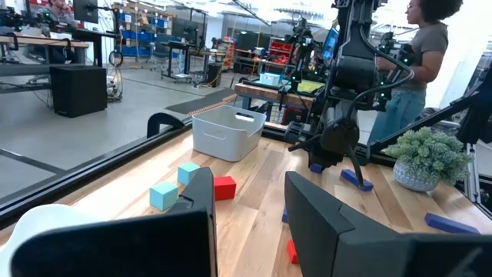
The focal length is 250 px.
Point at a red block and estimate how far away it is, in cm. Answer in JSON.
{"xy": [224, 184], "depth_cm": 41.5}
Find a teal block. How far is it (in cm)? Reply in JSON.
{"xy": [164, 189], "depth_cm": 37.2}
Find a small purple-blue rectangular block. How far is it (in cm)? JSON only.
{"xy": [347, 174], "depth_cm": 57.7}
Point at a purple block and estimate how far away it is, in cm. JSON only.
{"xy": [438, 222], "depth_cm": 44.1}
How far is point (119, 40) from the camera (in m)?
3.566
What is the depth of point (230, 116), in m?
0.722
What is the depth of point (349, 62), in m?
0.438
